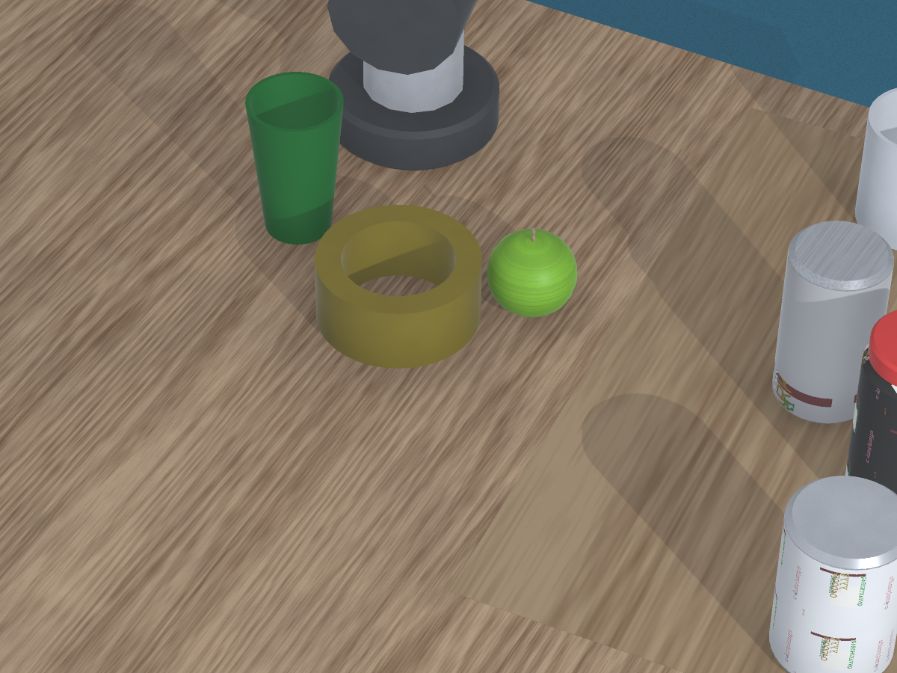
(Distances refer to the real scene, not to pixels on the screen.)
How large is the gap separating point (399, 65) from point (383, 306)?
0.211 meters

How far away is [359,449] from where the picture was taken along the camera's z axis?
1.822 meters

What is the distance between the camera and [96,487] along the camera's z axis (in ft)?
5.888

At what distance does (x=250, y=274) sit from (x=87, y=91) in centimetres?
24.0

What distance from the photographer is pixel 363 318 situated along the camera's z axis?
185.6 centimetres

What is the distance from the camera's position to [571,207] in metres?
2.003

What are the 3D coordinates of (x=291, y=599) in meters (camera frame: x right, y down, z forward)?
(-0.095, 0.159, 1.726)

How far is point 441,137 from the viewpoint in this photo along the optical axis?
201.2 centimetres

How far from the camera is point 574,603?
5.661ft

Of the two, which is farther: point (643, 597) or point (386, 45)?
point (386, 45)

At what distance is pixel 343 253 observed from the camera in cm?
189.7

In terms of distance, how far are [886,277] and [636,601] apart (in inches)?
10.10

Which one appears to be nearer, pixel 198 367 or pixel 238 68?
pixel 198 367

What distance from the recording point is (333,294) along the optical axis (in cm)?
186.1

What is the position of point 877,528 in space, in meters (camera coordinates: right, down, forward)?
(0.244, 0.109, 1.622)

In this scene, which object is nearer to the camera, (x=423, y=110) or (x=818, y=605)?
(x=818, y=605)

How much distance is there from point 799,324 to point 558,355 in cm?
17.6

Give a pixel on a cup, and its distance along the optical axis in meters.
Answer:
(296,152), 1.906 meters
